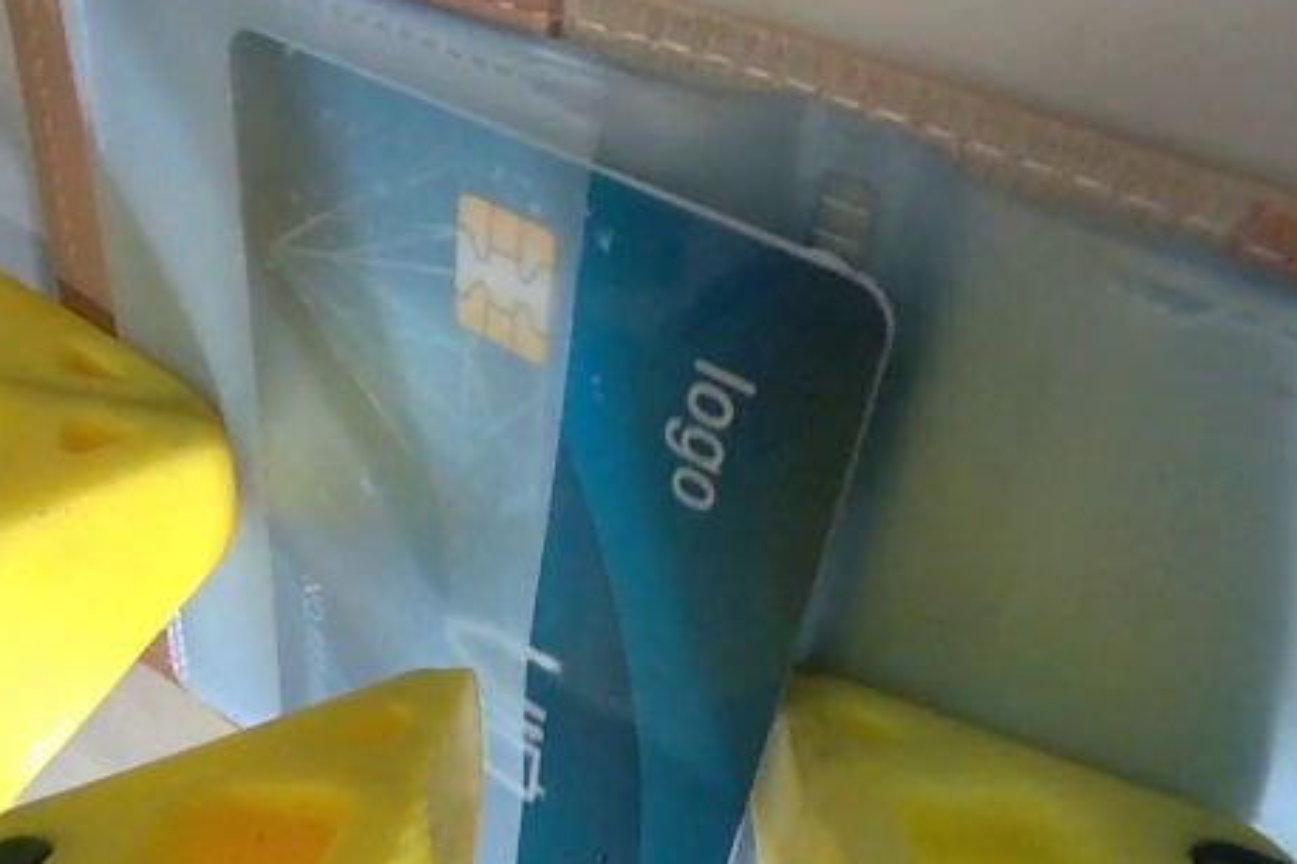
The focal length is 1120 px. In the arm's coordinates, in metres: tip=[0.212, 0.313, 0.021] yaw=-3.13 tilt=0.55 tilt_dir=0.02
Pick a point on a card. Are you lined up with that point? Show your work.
Card: at (567, 403)
Where the gripper would land: (621, 721)
Error right in the picture ≈ -0.006 m
Error up in the picture ≈ 0.029 m
Picture right, in the arm's axes = (cos(yaw), sin(yaw)) = (cos(-3.13), sin(-3.13)) = (-1.000, -0.012)
Picture up, in the arm's axes = (-sin(yaw), cos(yaw)) = (0.012, -1.000)
Move = error right × picture right + error up × picture up = -0.006 × (-1.000, -0.012) + 0.029 × (0.012, -1.000) = (0.006, -0.029) m
New position = tip + move = (0.212, 0.313) + (0.006, -0.029) = (0.218, 0.284) m
Length of the move = √(0.006² + (-0.029)²) = 0.030 m
Lined up (within 0.02 m)? 0.030 ≥ 0.02, so no
